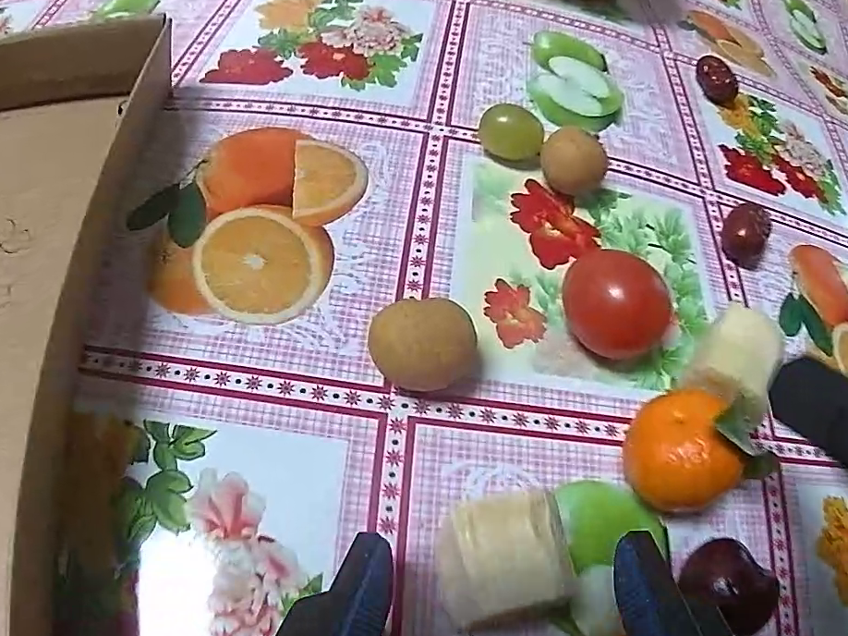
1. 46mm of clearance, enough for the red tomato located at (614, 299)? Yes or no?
Yes
